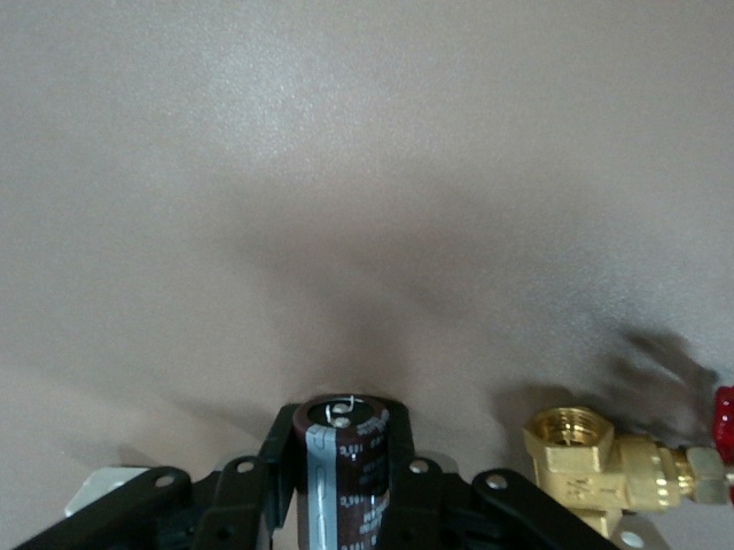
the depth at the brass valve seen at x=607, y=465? 13.3 centimeters
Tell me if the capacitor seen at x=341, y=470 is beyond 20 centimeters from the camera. no
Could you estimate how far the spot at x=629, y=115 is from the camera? 13.2 centimeters
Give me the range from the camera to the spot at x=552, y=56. 13.0 centimeters
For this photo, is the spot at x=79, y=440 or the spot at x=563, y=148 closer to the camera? the spot at x=563, y=148
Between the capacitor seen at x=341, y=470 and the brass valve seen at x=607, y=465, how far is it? 8.0 centimeters
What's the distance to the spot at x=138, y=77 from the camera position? 13.5 centimeters
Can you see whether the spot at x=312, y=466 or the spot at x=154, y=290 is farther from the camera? the spot at x=154, y=290
